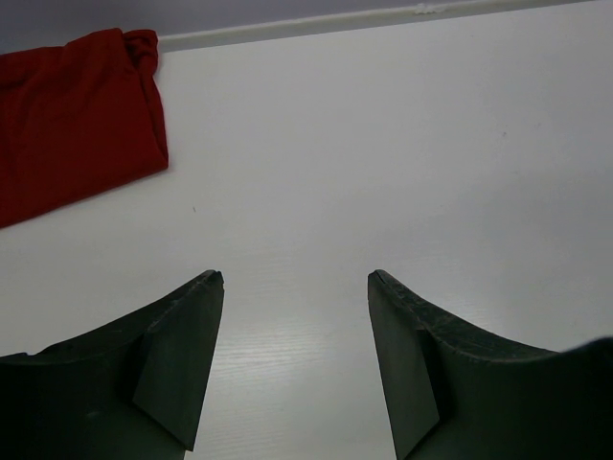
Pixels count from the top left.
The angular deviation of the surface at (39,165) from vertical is 80°.
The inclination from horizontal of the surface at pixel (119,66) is 33°.
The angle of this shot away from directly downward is 23°.
